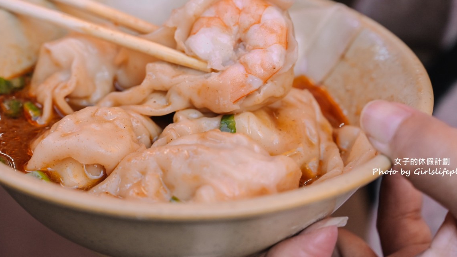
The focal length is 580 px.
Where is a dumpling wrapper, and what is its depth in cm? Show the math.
Pixel: (201, 171)
Edges: (88, 191), (297, 166)
Span in pixels = √((297 - 88)² + (191 - 166)²) = 210 px
Physical span ≈ 5.7 cm
Distance = focal length × physical span / span in pixels = 580 × 5.7 / 210 = 15.7 cm
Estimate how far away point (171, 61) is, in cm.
19.1
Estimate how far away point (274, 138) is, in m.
0.18
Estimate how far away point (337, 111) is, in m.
0.22
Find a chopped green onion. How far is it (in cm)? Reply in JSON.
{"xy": [2, 84], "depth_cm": 20.4}
